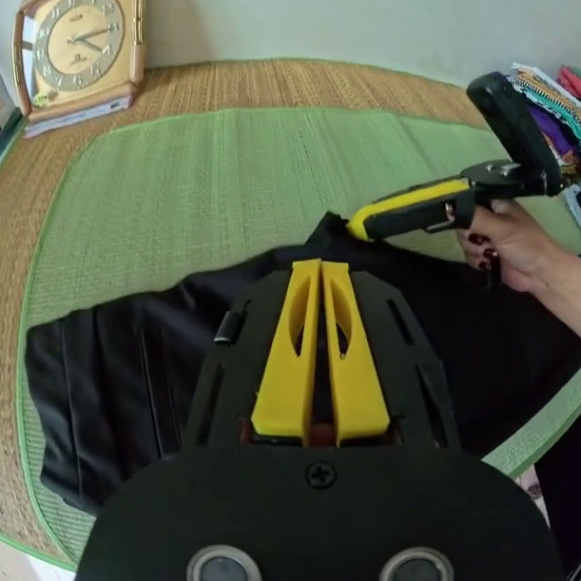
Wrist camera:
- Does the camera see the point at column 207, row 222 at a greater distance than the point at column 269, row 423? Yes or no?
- yes
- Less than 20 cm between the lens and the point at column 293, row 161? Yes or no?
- no
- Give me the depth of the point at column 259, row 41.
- It's roughly 58.7 cm from the lens.
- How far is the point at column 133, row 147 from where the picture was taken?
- It's about 44.6 cm away.
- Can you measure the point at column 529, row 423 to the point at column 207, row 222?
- Close to 57.0 cm.
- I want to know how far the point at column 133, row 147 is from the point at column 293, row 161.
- Somewhere around 32.8 cm.
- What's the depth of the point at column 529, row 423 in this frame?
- Roughly 26.7 cm.
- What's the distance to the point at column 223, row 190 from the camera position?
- Close to 41.1 cm.
